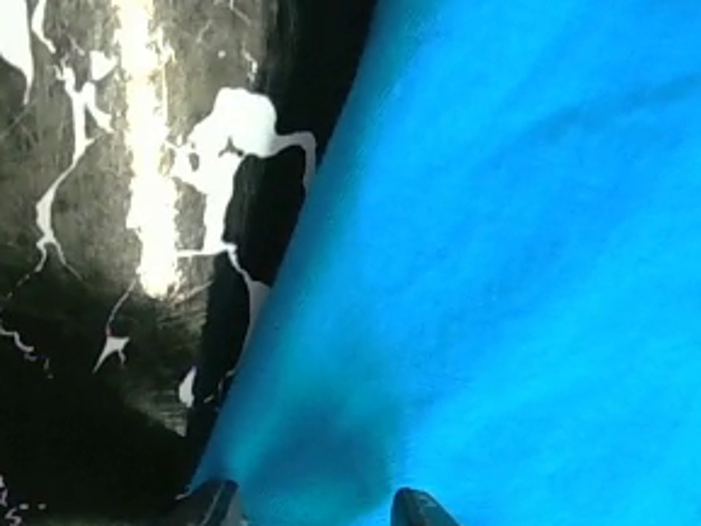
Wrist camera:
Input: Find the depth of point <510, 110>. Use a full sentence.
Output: From where the picture was taken, point <510, 110> is about 14.4 centimetres away.
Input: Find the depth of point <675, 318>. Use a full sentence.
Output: From where the picture was taken, point <675, 318> is about 20.2 centimetres away.
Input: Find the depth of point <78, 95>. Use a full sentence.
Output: From where the picture was taken, point <78, 95> is about 10.7 centimetres away.
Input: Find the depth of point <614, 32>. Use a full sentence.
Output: From where the picture was taken, point <614, 32> is about 15.3 centimetres away.
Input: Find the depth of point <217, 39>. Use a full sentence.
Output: From where the picture was taken, point <217, 39> is about 11.7 centimetres away.
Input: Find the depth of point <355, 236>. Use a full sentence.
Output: From where the picture was taken, point <355, 236> is about 13.6 centimetres away.
